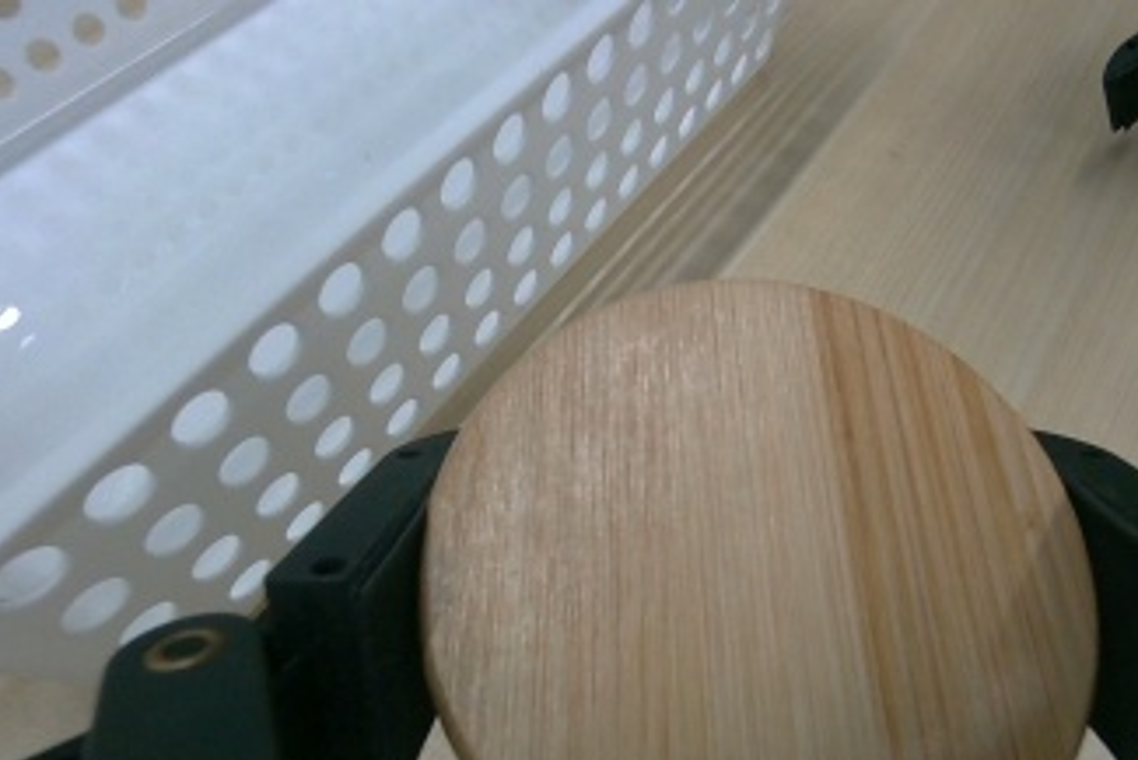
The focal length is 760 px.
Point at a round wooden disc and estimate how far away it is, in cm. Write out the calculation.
Pixel: (761, 590)
Opposite edges: (428, 564), (1082, 558)
Apparent span = √((1082 - 428)² + (564 - 558)²) = 654 px
Actual span ≈ 5.9 cm
Distance from the camera = focal length × actual span / apparent span = 760 × 5.9 / 654 = 6.9 cm
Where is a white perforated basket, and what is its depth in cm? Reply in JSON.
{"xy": [250, 250], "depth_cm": 19.7}
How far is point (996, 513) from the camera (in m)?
0.070
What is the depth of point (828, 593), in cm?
6.5
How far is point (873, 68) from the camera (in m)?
0.251
